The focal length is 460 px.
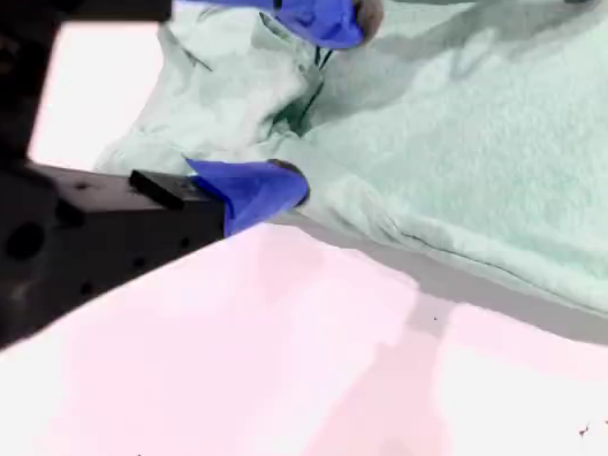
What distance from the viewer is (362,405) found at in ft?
0.47

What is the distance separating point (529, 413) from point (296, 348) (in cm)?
8.0

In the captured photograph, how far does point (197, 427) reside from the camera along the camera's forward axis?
184mm

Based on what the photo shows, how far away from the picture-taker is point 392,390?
0.455 feet

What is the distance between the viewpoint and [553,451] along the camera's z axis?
0.11 m

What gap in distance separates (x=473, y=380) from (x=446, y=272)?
33 millimetres

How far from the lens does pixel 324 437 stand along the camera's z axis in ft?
0.49

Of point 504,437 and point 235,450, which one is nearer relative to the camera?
point 504,437

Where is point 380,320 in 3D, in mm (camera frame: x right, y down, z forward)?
(25, 31, 149)

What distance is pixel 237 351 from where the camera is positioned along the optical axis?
0.603ft

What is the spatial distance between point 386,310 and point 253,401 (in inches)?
2.48

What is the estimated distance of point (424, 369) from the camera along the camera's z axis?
0.14 m

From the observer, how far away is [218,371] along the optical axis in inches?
7.35

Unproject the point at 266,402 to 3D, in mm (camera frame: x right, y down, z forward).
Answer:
(-13, 63, 167)

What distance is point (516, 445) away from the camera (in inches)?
4.49

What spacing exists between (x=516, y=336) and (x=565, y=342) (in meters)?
0.01

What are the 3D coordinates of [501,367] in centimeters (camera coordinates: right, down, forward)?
(5.4, 3.9, 12.2)
